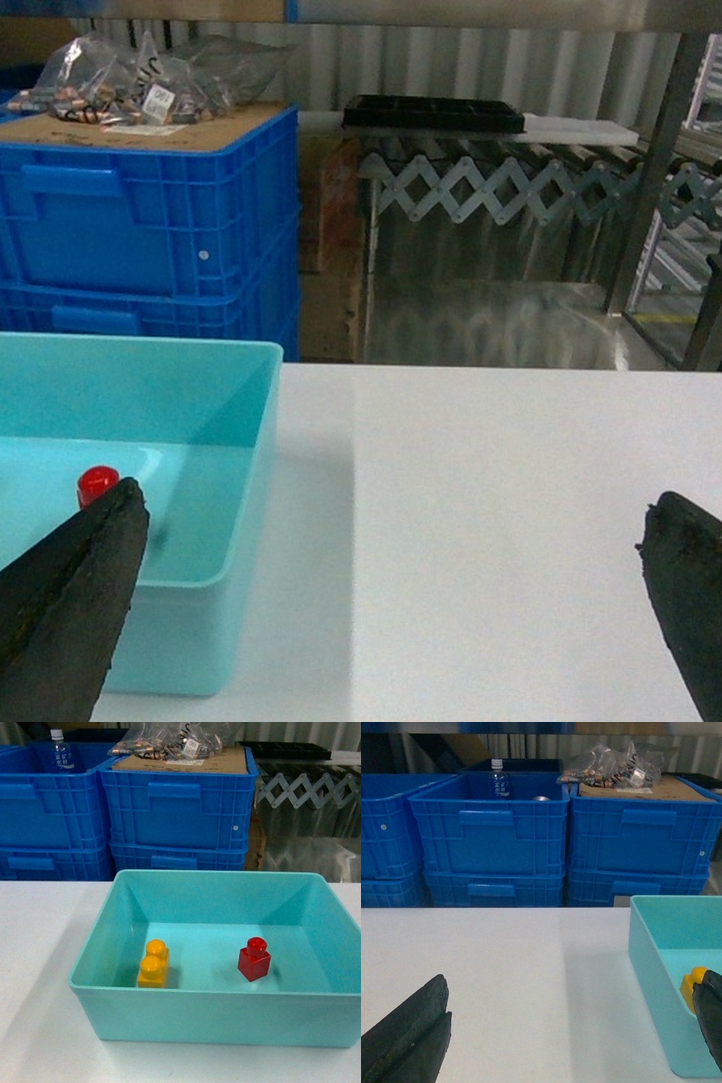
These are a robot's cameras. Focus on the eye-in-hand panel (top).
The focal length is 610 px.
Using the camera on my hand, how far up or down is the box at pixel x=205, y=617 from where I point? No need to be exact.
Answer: Offset is 0.18 m down.
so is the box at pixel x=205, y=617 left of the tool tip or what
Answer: Yes
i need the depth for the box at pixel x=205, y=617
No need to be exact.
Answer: Roughly 0.29 m.
